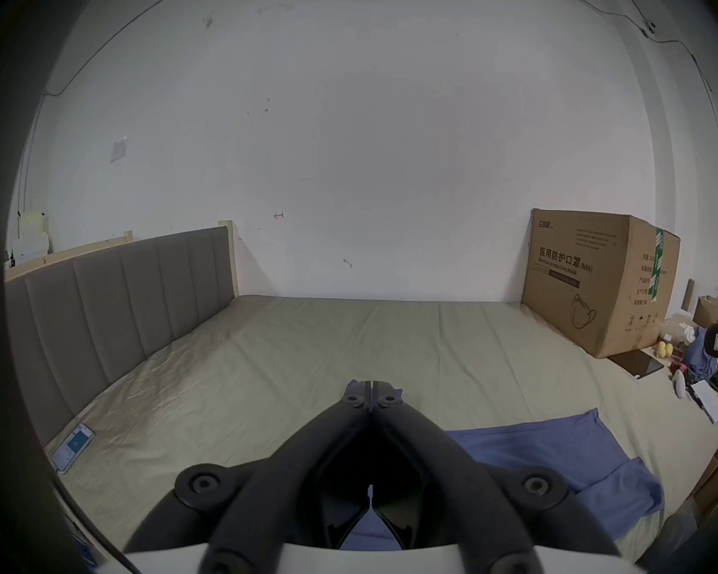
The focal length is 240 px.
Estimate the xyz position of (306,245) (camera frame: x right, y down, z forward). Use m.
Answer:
(-0.249, -0.195, 1.120)

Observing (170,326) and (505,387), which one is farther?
(170,326)

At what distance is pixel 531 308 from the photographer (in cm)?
102.3

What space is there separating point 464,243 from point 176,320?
125.5 centimetres

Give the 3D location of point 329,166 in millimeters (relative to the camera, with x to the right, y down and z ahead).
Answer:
(-137, -541, 1008)

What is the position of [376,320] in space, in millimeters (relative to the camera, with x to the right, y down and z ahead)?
(65, 129, 918)

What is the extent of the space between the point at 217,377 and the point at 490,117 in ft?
4.887

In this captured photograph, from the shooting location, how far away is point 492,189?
0.982 metres

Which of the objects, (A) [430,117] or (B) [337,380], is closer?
(B) [337,380]

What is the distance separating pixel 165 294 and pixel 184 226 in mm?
658

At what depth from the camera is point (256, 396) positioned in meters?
0.496

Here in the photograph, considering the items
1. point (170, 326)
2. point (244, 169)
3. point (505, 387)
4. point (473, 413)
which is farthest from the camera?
point (244, 169)

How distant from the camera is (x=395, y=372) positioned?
0.607 m

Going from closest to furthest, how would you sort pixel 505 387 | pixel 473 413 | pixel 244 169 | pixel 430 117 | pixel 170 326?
1. pixel 473 413
2. pixel 505 387
3. pixel 170 326
4. pixel 430 117
5. pixel 244 169

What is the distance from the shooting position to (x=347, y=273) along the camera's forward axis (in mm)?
1148

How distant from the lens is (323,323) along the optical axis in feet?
2.923

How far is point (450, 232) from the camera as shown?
1.060 m

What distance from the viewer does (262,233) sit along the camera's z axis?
3.649 feet

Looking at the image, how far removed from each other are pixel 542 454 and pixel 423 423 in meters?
0.468

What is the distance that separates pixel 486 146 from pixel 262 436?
1.343 metres

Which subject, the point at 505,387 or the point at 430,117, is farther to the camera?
the point at 430,117

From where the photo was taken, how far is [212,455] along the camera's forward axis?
1.058ft

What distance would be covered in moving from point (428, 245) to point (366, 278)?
32.9cm
